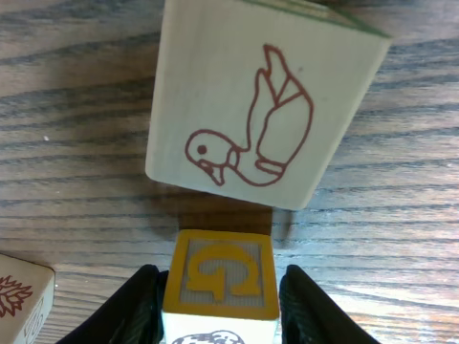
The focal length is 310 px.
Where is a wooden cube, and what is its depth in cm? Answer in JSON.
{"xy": [219, 311], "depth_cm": 7.7}
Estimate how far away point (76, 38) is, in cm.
7.0
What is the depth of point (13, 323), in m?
0.101
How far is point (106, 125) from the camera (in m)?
0.082
